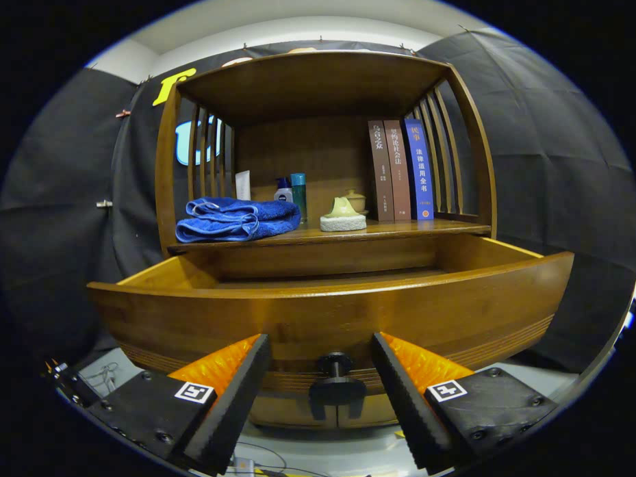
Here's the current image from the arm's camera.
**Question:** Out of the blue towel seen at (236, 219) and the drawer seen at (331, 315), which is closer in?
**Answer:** The drawer.

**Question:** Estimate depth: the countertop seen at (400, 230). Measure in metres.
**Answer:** 0.308 m.

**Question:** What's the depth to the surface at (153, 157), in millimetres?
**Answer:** 909 mm.

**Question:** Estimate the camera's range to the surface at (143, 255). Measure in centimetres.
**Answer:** 100.5 cm.

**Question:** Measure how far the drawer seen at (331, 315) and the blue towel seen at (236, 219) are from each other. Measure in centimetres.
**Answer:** 25.7 cm.

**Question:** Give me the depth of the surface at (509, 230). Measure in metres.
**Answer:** 0.638 m.

